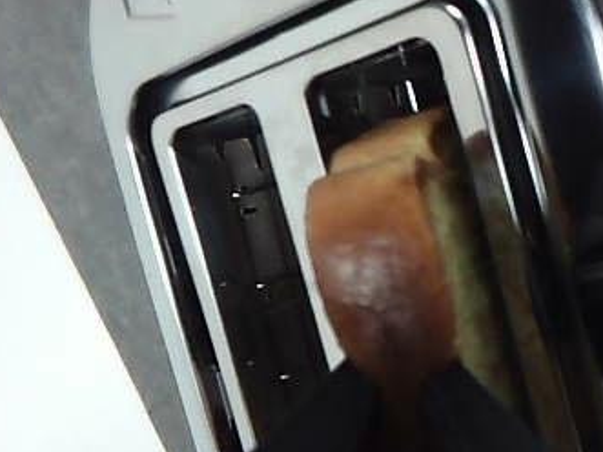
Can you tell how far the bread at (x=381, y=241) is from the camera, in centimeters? 11.9 centimeters
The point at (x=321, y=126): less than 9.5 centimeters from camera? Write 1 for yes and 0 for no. 0
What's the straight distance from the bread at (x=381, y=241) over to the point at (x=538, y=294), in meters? 0.035 meters
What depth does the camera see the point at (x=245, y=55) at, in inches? 7.1 inches
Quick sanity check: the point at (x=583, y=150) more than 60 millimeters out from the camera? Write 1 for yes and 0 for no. 1
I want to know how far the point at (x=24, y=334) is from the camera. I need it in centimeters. 64.4 centimeters
